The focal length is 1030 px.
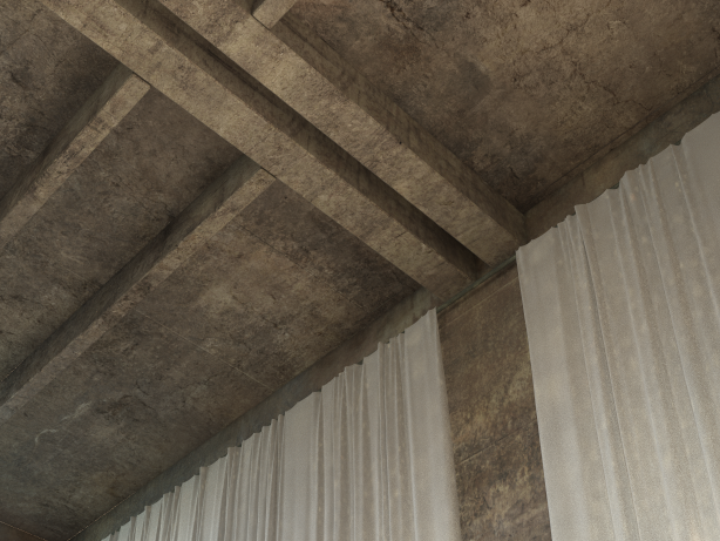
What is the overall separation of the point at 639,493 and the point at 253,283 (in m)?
5.49

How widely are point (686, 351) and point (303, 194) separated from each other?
157 inches

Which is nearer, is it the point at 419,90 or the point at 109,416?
the point at 419,90

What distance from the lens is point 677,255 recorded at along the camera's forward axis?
8789mm

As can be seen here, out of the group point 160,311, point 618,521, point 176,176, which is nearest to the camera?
point 618,521

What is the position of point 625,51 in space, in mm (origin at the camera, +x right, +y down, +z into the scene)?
(2407, -1953, 9746)

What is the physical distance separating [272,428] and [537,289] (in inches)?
155

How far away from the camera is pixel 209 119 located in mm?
9597

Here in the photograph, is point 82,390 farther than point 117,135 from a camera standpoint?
Yes

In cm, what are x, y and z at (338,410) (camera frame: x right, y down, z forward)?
(-24, 153, 1133)

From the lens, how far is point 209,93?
9422 mm

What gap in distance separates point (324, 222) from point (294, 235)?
0.36 meters

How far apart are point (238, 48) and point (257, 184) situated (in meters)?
1.42

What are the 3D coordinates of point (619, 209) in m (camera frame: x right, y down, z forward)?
(2.39, -0.55, 9.65)

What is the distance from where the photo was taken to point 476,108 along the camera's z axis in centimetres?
1016

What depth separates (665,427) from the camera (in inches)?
305

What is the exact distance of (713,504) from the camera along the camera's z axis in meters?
7.14

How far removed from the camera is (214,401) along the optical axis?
13146mm

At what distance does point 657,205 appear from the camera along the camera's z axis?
30.2 feet

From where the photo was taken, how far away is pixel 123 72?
957 cm

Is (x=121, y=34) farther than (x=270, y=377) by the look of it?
No

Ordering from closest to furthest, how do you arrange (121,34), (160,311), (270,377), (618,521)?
(618,521) < (121,34) < (160,311) < (270,377)

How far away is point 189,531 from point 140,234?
148 inches
